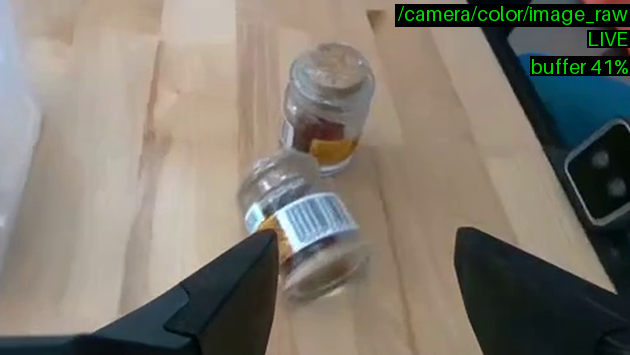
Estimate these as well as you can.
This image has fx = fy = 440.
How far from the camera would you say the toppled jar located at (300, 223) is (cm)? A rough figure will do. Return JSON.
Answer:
{"value_cm": 16}
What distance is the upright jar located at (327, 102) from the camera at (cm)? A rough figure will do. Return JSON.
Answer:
{"value_cm": 19}
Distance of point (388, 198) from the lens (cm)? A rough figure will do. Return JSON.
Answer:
{"value_cm": 23}
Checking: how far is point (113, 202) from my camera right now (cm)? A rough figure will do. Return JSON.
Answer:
{"value_cm": 20}
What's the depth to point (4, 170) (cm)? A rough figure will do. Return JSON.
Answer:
{"value_cm": 20}
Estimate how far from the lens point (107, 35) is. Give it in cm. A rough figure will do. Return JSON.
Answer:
{"value_cm": 26}
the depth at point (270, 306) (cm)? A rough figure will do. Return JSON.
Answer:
{"value_cm": 10}
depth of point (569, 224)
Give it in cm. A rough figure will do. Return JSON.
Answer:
{"value_cm": 24}
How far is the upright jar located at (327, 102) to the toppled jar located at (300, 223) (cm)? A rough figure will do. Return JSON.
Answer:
{"value_cm": 6}
